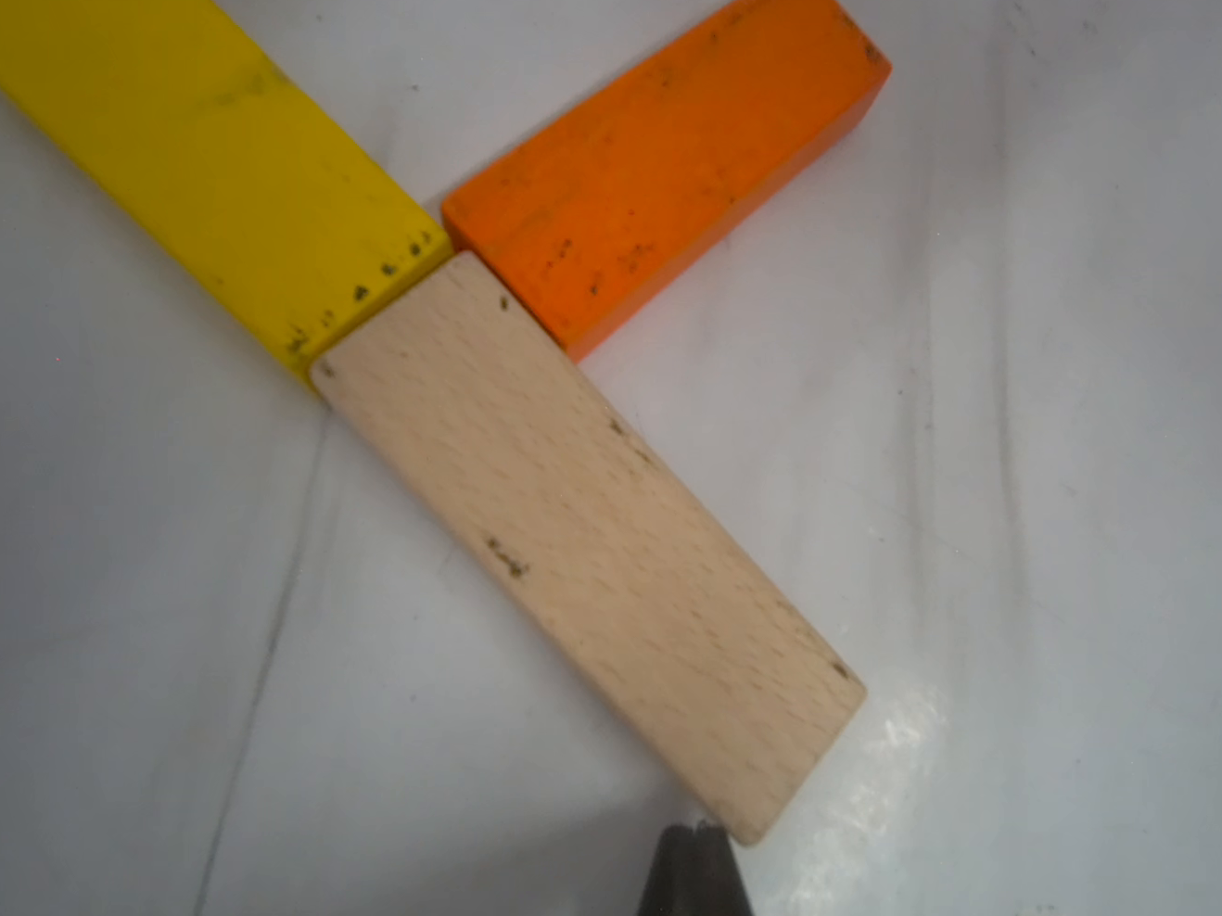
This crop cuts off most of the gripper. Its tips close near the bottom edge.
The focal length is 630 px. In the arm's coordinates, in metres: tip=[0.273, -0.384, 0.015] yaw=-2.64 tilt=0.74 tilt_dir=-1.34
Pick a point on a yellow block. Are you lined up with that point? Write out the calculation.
Yellow block: pixel (118, 54)
Going straight down, the gripper lands at: (689, 861)
Offset right in the image ≈ -0.086 m
Offset up in the image ≈ 0.104 m
Image right, in the arm's axes = (cos(yaw), sin(yaw)) = (cos(-2.64), sin(-2.64)) = (-0.877, -0.481)
Image up, in the arm's axes = (-sin(yaw), cos(yaw)) = (0.481, -0.877)
Move = offset right * image right + offset up * image up = -0.086 * (-0.877, -0.481) + 0.104 * (0.481, -0.877) = (0.125, -0.050) m
Goal = tip + move = (0.273, -0.384) + (0.125, -0.050) = (0.398, -0.434) m
Distance to move = sqrt(0.125^2 + (-0.050)^2) = 0.135 m
Lined up (within 0.02 m)? 0.135 >= 0.02, so no
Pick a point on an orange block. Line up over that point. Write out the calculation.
Orange block: pixel (630, 185)
Going straight down, the gripper lands at: (689, 861)
Offset right in the image ≈ -0.014 m
Offset up in the image ≈ 0.100 m
Image right, in the arm's axes = (cos(yaw), sin(yaw)) = (cos(-2.64), sin(-2.64)) = (-0.877, -0.481)
Image up, in the arm's axes = (-sin(yaw), cos(yaw)) = (0.481, -0.877)
Move = offset right * image right + offset up * image up = -0.014 * (-0.877, -0.481) + 0.100 * (0.481, -0.877) = (0.060, -0.081) m
Goal = tip + move = (0.273, -0.384) + (0.060, -0.081) = (0.333, -0.465) m
Distance to move = sqrt(0.060^2 + (-0.081)^2) = 0.101 m
Lined up before the move (within 0.02 m)? 0.101 >= 0.02, so no
